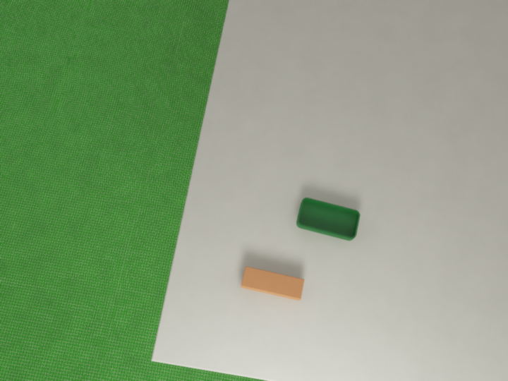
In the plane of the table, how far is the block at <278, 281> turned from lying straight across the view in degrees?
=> approximately 12°
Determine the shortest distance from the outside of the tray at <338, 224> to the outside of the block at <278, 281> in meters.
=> approximately 0.09m
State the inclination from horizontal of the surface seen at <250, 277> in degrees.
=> approximately 0°
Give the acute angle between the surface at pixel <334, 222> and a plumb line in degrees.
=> approximately 90°
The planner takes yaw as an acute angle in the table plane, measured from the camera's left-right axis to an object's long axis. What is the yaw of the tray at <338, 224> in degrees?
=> approximately 14°
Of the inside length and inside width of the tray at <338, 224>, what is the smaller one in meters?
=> approximately 0.05m
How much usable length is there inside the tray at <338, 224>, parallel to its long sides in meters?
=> approximately 0.11m
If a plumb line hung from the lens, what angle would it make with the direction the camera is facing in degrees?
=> approximately 19°
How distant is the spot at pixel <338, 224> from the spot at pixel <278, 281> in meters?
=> approximately 0.16m
